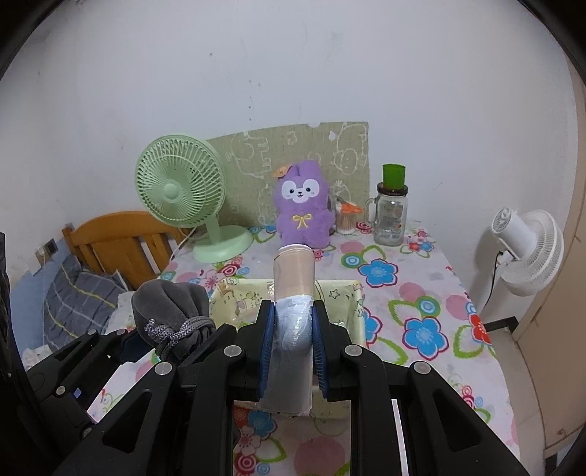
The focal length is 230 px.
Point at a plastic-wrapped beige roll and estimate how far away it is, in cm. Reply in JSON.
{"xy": [293, 289], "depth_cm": 12.1}
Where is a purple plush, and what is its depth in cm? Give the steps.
Position in the image: (302, 205)
Opposite edges: (276, 208), (329, 203)
Size in the image = √((329 − 276)² + (208 − 203)²) = 53 px
Actual size ≈ 12.7 cm
Depth = focal length × actual size / size in the image = 230 × 12.7 / 53 = 55.1 cm
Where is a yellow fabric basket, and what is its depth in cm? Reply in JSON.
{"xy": [361, 315], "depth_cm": 23.2}
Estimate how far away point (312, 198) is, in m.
0.511
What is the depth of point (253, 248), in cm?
57.7
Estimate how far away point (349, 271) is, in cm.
44.6
